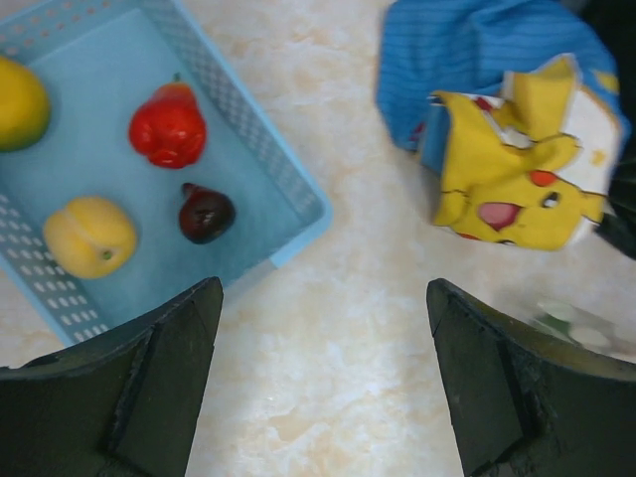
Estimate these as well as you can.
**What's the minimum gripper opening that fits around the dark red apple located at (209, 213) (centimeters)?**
4.5 centimeters

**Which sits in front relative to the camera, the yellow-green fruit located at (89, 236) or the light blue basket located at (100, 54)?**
the yellow-green fruit

